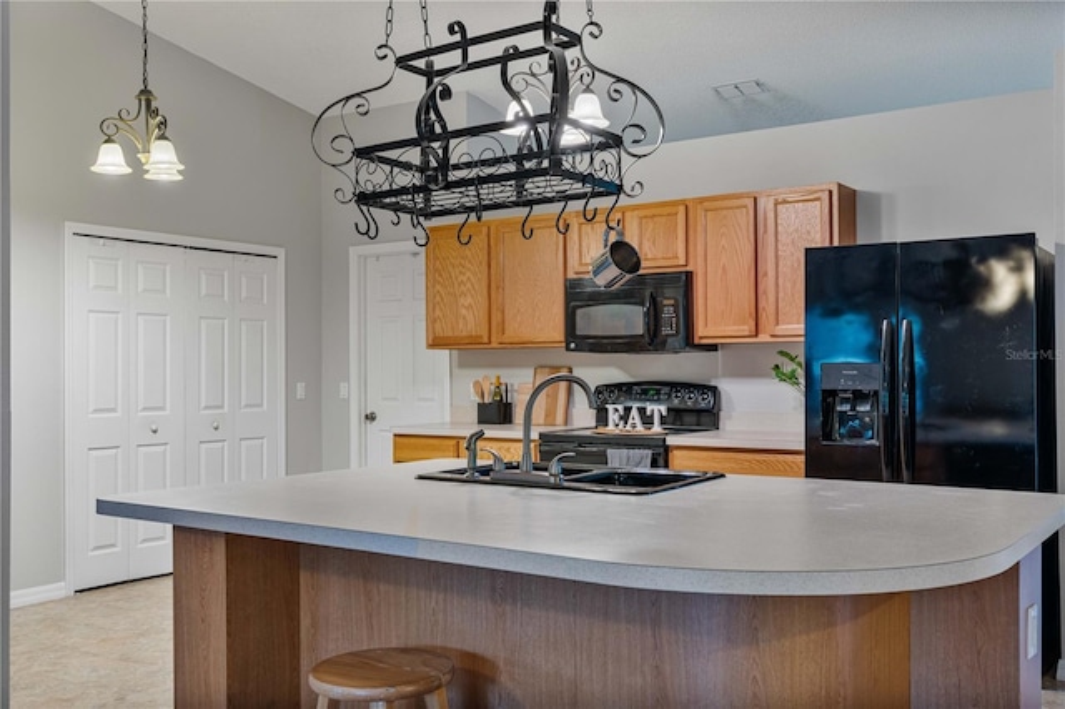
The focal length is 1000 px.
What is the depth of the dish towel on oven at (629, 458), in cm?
325.6
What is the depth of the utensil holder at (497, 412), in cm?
580.5
